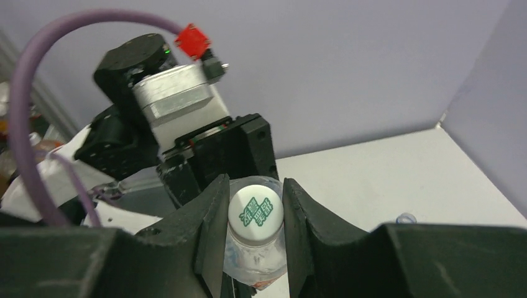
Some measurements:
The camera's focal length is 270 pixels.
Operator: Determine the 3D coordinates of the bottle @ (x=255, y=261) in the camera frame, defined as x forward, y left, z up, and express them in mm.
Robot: [156, 4, -65]
